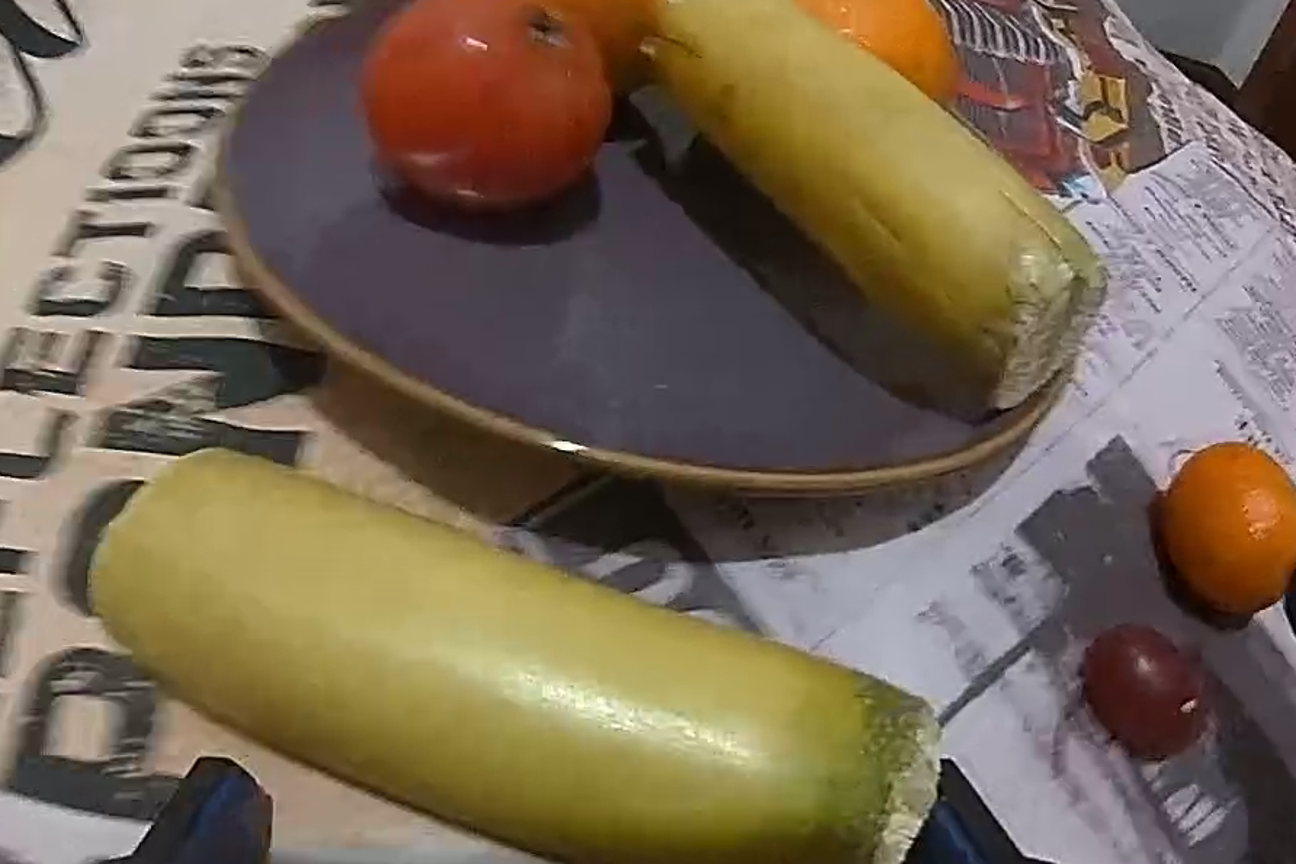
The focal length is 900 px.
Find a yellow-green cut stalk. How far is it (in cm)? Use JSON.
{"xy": [602, 731], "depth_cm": 10.4}
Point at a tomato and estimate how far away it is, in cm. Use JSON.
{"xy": [488, 100], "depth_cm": 14.9}
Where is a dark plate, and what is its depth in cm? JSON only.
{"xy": [650, 324], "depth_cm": 17.0}
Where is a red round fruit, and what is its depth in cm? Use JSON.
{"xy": [1142, 684], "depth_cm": 13.4}
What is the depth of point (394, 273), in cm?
16.0
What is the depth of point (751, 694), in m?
0.107
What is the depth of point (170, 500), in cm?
11.5
